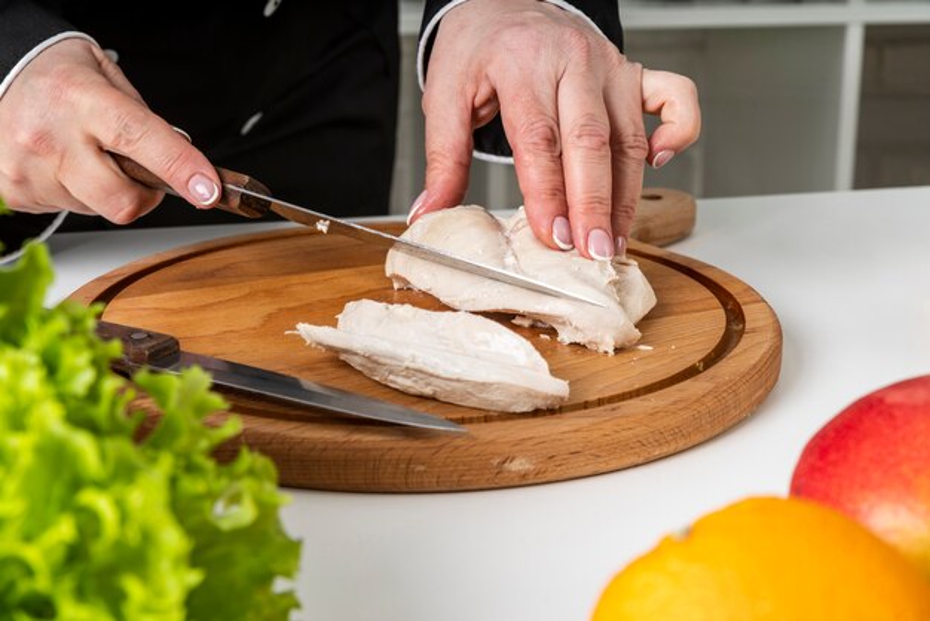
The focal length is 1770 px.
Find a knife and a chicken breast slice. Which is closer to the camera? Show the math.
Knife: pixel (262, 202), depth ≈ 83.8 cm
Chicken breast slice: pixel (440, 357), depth ≈ 73.2 cm
Comparison: 73.2 < 83.8
Closer to the camera: chicken breast slice
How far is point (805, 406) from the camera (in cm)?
76.4
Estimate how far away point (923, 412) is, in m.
0.538
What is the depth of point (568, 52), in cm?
89.0
